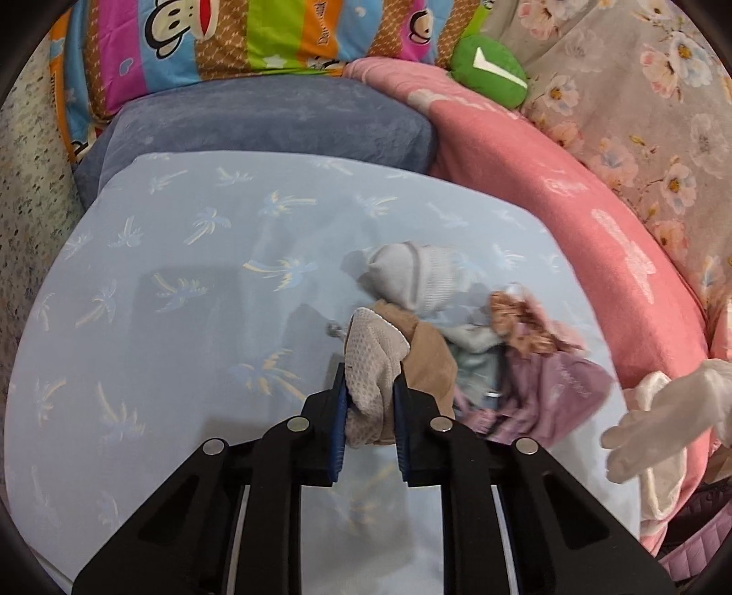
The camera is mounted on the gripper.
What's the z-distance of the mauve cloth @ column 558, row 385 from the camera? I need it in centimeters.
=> Estimated at 19.4 centimeters.
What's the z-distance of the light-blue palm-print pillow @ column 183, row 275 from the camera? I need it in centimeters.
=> Estimated at 18.6 centimeters.
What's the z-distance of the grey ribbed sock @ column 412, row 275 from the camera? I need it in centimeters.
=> Estimated at 19.2 centimeters.
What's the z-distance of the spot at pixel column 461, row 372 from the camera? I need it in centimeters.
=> Estimated at 18.7 centimeters.
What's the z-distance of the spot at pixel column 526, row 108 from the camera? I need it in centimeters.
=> Estimated at 85.0 centimeters.
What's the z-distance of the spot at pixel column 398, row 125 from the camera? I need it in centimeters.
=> Estimated at 52.5 centimeters.
